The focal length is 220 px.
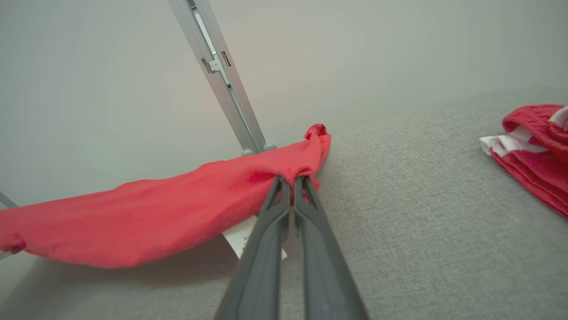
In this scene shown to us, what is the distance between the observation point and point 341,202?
7.95 inches

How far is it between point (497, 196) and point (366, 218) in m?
0.098

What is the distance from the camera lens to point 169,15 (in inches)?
18.70

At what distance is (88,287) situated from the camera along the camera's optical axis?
0.685 ft

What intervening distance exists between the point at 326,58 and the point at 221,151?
1.278 feet

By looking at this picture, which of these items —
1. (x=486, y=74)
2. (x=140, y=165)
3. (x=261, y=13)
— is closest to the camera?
(x=261, y=13)

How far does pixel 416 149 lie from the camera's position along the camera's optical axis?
23.4 cm

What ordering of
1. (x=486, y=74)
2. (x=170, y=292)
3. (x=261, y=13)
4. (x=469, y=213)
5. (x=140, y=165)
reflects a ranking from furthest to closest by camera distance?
(x=140, y=165)
(x=486, y=74)
(x=261, y=13)
(x=170, y=292)
(x=469, y=213)

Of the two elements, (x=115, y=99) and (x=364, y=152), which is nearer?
(x=364, y=152)

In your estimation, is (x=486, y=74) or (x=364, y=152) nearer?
(x=364, y=152)

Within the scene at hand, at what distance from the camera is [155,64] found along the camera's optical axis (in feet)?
1.742

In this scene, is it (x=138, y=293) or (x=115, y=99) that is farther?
(x=115, y=99)

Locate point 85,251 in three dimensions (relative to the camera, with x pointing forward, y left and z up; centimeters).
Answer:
(15.6, 14.6, -6.9)

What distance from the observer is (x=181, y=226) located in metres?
0.154

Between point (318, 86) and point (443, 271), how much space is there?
1.618 feet

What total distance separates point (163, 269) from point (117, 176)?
690 millimetres

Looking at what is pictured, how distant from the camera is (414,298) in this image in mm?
126

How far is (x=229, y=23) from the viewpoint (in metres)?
0.483

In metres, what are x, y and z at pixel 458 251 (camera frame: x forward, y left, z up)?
(0.138, -0.114, -0.061)

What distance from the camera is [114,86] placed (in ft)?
1.839

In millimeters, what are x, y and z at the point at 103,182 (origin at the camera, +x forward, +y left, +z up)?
(742, 623, -84)

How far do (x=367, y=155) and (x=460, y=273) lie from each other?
0.467 ft

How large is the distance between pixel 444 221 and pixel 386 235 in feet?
0.140
